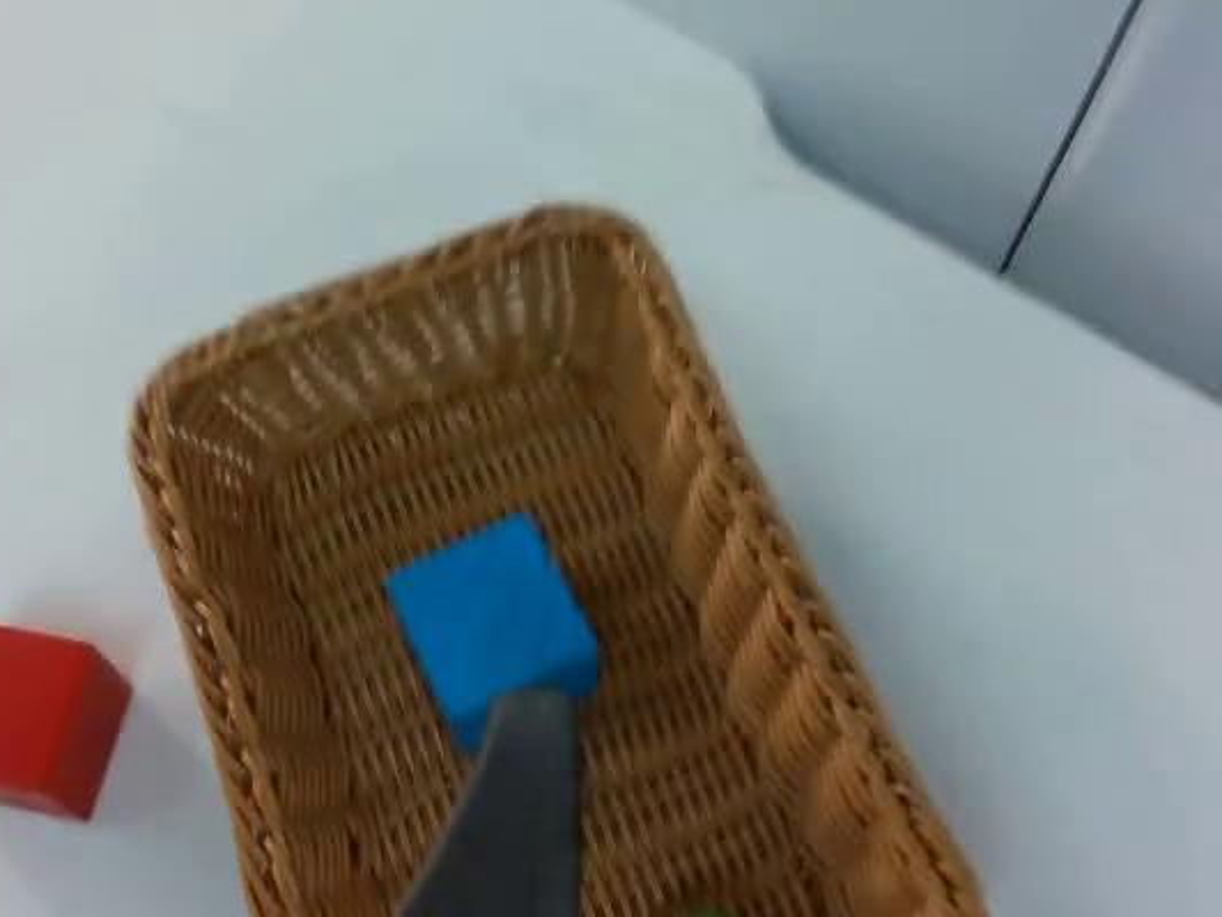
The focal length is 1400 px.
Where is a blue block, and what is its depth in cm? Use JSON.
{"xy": [495, 623], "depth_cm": 41.8}
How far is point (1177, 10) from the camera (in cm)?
45.0
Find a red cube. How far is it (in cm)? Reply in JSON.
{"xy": [19, 711], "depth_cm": 43.6}
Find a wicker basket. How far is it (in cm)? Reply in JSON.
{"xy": [504, 371], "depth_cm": 51.7}
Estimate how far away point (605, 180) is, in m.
0.576
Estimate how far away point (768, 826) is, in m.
0.445
